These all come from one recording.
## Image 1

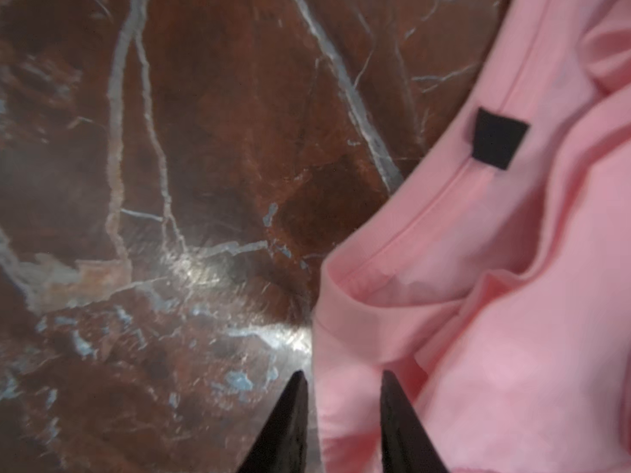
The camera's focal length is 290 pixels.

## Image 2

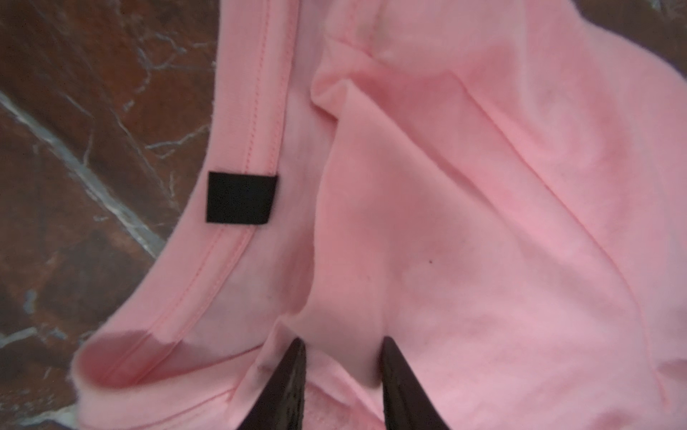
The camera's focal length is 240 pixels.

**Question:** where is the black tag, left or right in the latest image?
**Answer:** left

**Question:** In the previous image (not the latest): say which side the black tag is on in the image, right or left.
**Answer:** right

